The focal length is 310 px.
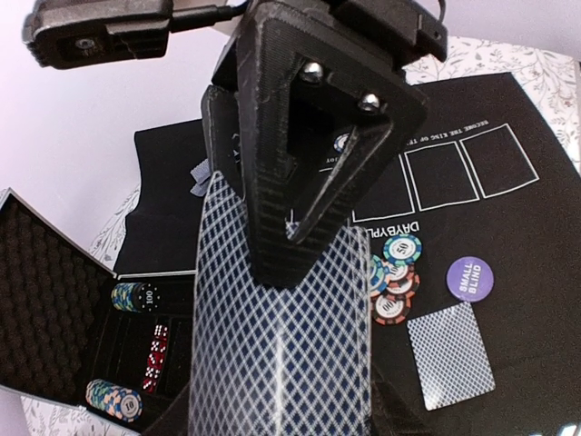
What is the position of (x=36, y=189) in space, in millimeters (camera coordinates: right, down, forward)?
(-462, -45, 439)

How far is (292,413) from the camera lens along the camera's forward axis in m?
0.064

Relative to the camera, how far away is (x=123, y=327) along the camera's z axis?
0.366 meters

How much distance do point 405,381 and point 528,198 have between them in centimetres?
22.7

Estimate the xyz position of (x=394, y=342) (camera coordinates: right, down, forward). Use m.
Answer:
(0.095, 0.116, 0.251)

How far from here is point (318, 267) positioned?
86 mm

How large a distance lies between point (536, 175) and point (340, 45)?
32.3 centimetres

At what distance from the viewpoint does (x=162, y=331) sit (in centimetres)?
33.2

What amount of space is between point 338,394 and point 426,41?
0.112 meters

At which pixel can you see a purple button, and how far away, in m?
(470, 278), 0.252 m

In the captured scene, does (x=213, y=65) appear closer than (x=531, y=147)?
No

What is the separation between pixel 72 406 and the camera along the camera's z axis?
271 millimetres

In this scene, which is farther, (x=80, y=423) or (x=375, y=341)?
(x=80, y=423)

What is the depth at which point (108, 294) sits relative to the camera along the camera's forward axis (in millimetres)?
374

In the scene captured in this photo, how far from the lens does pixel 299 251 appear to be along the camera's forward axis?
0.087 meters

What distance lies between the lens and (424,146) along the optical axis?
368 mm

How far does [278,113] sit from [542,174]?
341mm
